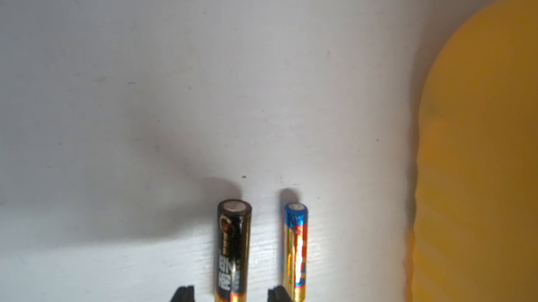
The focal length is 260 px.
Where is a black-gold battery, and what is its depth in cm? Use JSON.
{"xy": [234, 210], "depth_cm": 10.2}
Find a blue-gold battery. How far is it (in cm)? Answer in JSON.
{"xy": [297, 214], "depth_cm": 10.9}
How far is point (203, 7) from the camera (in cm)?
9.4
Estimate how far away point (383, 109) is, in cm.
11.1
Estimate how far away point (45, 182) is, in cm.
10.1
